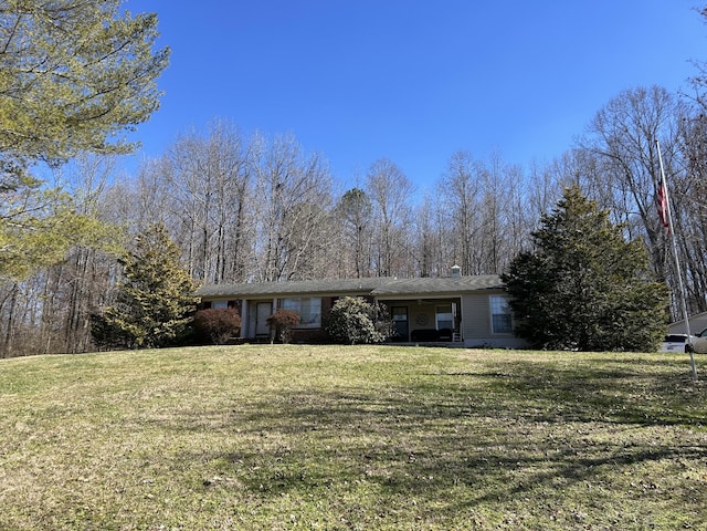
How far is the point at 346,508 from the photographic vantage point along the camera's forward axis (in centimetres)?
369

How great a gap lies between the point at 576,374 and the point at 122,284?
16.9 meters

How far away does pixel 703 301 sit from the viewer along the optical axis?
1123 inches

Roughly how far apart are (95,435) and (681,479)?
6553 millimetres

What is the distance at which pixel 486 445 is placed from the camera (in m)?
5.09

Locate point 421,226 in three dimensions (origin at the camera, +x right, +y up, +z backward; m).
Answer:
(5.43, 3.13, -35.38)

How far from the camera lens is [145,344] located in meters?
18.3

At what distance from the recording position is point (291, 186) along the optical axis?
107 feet

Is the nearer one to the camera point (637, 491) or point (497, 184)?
point (637, 491)

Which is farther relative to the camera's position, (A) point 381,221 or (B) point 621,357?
(A) point 381,221

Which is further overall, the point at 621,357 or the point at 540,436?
the point at 621,357

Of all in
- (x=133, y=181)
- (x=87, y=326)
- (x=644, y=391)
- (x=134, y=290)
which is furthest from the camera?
(x=133, y=181)

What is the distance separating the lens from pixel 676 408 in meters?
6.49

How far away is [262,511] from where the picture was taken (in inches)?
144

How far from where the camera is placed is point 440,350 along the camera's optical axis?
13.7 meters

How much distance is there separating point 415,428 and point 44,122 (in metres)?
8.27

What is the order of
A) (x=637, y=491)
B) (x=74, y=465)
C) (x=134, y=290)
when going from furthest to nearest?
(x=134, y=290)
(x=74, y=465)
(x=637, y=491)

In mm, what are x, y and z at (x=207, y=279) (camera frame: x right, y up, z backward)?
(-10339, -975, -31281)

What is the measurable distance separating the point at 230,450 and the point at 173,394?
3.36m

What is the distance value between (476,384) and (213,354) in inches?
317

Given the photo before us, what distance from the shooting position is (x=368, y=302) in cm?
1884

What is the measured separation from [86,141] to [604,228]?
15962mm

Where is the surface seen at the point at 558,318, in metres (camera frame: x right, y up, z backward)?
(7.10, -1.82, -15.34)
